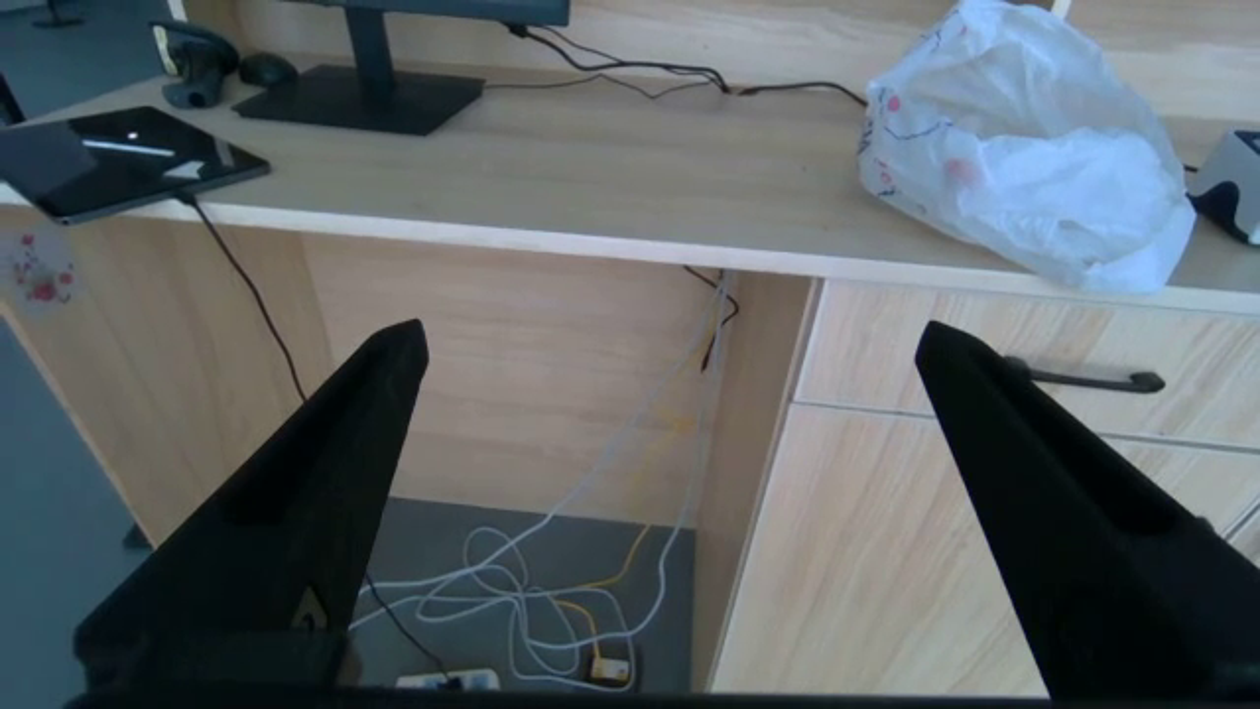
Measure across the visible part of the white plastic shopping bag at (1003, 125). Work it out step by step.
Physical span ~ 24.6 cm
Edges: (893, 70), (1192, 220)
Apparent span = sqrt((1192 - 893)**2 + (220 - 70)**2) = 335 px
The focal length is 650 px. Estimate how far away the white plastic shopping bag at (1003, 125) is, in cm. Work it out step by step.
Distance = focal length * physical span / apparent span = 650 * 24.6 / 335 = 47.7 cm
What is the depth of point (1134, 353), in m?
0.532
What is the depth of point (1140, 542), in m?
0.080
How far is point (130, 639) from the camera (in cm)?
6.4
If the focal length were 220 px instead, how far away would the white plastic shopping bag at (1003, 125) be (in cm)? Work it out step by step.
Distance = focal length * physical span / apparent span = 220 * 24.6 / 335 = 16.2 cm
